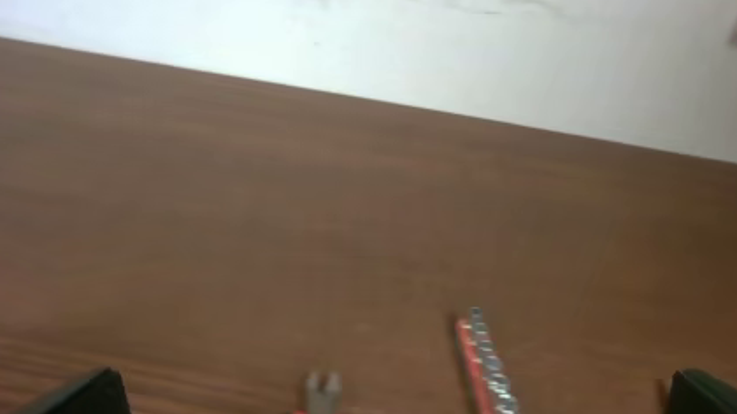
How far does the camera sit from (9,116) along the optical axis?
19.11 inches

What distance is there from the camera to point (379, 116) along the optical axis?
592 mm

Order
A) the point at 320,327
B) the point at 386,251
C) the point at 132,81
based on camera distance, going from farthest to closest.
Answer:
the point at 132,81 → the point at 386,251 → the point at 320,327

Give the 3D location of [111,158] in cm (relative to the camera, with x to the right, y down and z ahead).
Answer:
(-20.1, -3.8, 45.4)

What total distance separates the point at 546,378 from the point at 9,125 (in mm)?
452

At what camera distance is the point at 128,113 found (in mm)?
519

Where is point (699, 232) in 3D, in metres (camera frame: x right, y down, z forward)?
(0.296, 0.023, 0.494)

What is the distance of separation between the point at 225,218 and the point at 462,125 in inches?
11.67

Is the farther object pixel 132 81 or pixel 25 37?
pixel 25 37

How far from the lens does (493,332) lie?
1.165 ft

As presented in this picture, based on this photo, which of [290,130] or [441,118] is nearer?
[290,130]

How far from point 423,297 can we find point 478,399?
0.08 meters

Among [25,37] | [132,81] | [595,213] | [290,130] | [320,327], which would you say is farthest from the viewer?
[25,37]

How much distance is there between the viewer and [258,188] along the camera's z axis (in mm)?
449

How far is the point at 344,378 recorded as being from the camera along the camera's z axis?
31.0 cm

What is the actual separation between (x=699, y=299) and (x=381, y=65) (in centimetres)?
37.7

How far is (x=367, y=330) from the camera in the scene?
0.34 metres

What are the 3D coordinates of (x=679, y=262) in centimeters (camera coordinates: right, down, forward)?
(25.2, 4.5, 45.0)

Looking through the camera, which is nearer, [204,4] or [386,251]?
[386,251]

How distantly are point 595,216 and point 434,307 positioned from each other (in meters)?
0.21

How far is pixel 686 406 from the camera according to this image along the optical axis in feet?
0.29

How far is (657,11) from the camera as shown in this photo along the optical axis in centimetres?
56.2

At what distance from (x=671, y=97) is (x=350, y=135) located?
360mm
